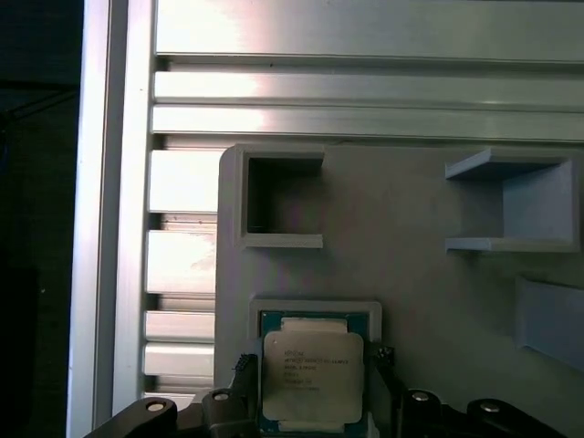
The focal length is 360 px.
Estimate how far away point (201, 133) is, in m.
0.181
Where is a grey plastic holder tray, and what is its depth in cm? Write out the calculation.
Location: (524, 191)
Opposite edges: (470, 200), (578, 200)
Apparent span = 578 - 470 = 108 px
Actual span ~ 4.5 cm
Distance = focal length * actual span / apparent span = 360 * 4.5 / 108 = 15.0 cm
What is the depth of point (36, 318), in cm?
101.4
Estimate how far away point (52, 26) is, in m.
1.043
